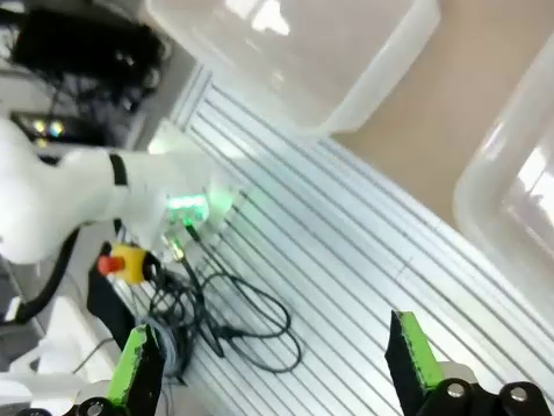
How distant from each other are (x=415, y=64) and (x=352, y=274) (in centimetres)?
31.6

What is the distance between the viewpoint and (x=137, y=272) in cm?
80.3

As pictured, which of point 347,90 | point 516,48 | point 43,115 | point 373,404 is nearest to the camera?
point 516,48

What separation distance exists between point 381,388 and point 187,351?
1.264 feet

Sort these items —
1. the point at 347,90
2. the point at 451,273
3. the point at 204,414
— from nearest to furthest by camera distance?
the point at 347,90 < the point at 451,273 < the point at 204,414

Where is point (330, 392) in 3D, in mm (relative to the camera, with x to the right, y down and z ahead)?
(86, 288, 617)

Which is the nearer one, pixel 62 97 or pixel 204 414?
pixel 204 414

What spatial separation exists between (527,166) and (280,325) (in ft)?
1.502

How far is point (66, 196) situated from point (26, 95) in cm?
231.3

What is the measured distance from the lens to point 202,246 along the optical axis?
74.4 centimetres

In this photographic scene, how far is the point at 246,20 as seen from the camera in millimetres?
520

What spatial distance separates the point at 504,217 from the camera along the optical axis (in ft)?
1.160

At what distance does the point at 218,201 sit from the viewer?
0.726 metres

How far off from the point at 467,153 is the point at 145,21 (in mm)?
1946

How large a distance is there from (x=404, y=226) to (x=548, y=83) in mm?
289

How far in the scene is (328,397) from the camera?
0.619 metres

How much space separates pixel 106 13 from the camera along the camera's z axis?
1.653 meters

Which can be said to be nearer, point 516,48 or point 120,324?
point 516,48

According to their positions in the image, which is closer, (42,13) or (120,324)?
(120,324)

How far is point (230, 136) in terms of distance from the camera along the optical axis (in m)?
0.725

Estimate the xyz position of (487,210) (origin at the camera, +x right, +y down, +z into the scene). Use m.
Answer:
(0.197, 0.001, 0.363)

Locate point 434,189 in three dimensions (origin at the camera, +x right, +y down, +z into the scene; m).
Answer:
(0.154, -0.019, 0.392)

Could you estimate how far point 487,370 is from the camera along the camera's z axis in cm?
48.6
